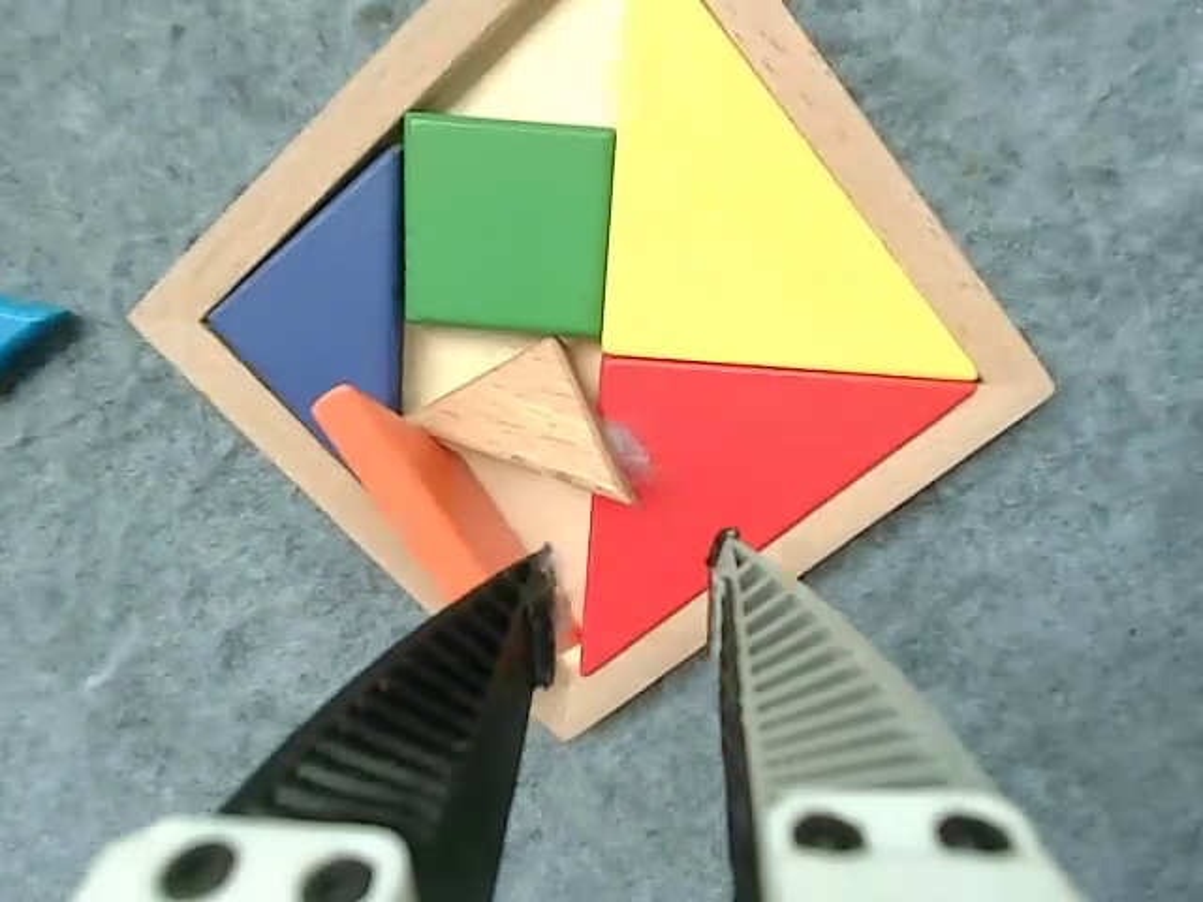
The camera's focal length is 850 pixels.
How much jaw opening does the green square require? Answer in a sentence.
I'd estimate 3.5 cm.

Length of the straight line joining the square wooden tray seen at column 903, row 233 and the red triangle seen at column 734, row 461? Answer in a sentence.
It comes to 5.0 cm.

